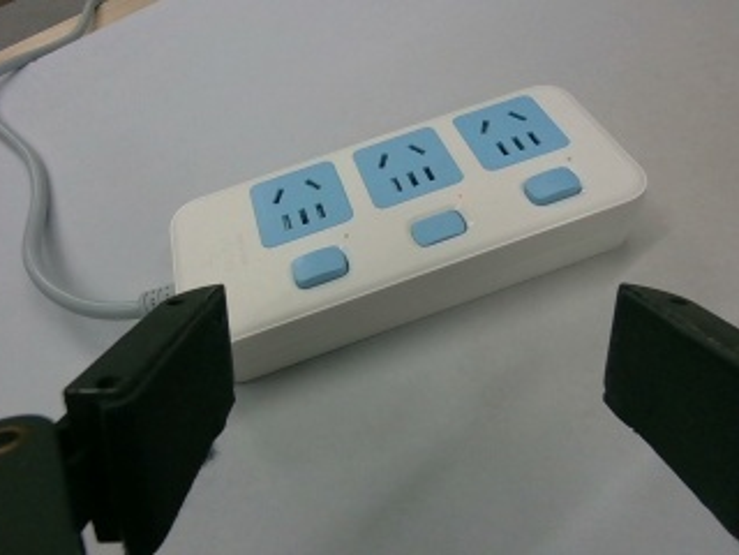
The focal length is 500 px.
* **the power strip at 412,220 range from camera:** 6.8 inches
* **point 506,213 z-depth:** 6.6 inches
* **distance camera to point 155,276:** 8.5 inches
